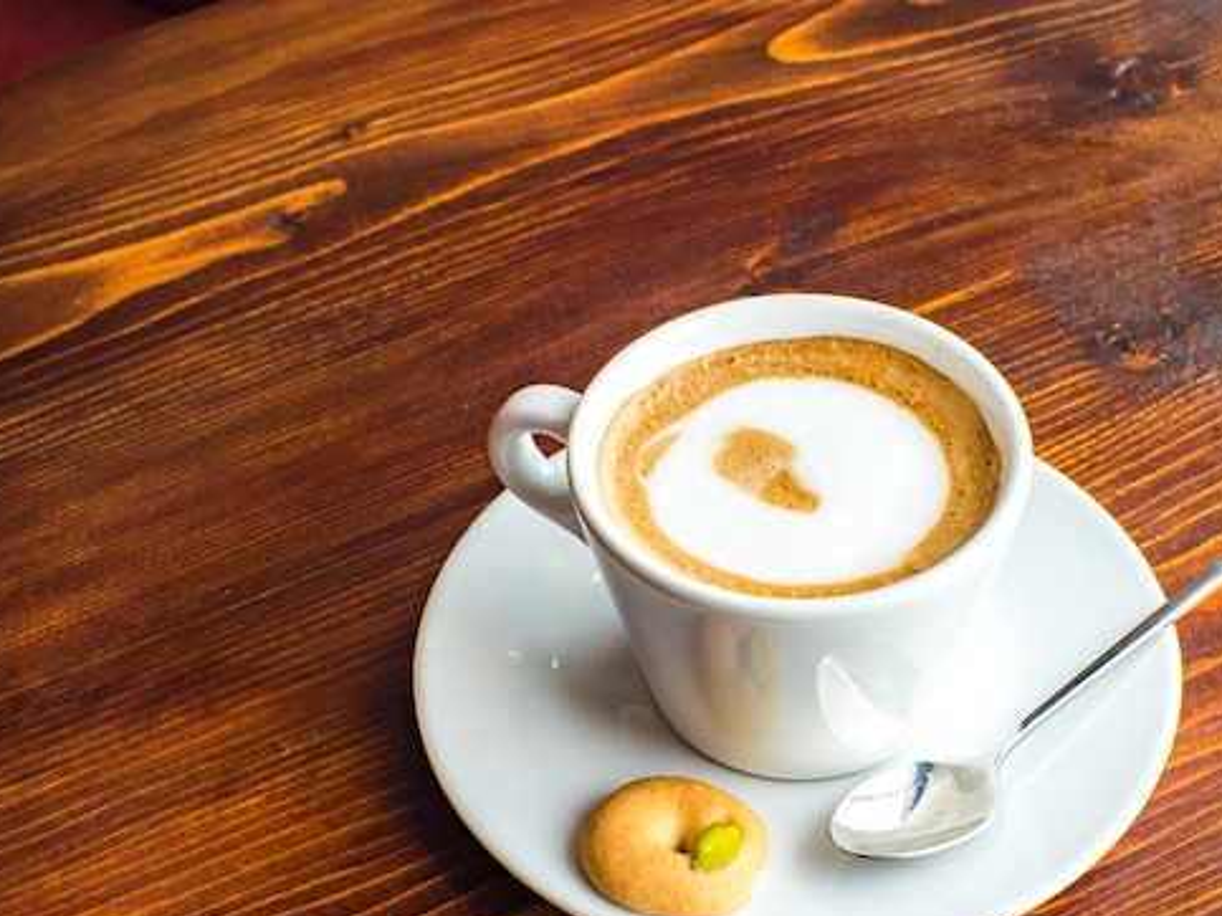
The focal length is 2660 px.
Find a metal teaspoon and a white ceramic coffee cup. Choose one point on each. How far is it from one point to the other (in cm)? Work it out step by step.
Metal teaspoon: pixel (972, 788), depth: about 50.9 cm
White ceramic coffee cup: pixel (742, 638), depth: about 49.4 cm
Offset across the image: about 5.4 cm
Depth offset = 50.9 - 49.4 = 1.5 cm
Total distance = sqrt(offset across the image^2 + depth offset^2) = sqrt(5.4^2 + 1.5^2) = 5.6 cm
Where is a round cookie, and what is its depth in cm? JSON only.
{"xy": [666, 848], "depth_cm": 49.8}
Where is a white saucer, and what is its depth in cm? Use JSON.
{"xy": [810, 904], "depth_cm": 49.5}
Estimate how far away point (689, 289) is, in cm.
64.0
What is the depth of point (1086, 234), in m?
0.637
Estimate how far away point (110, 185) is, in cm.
69.3
